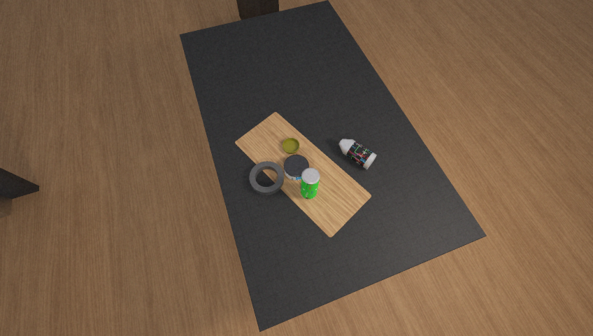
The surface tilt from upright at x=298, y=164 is 90 degrees.
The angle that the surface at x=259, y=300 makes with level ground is 0 degrees.
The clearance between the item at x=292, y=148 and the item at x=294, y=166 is 1.7 centimetres.
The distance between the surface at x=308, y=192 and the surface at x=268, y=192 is 13.4 centimetres.
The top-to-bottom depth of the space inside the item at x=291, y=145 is 1.3 centimetres.
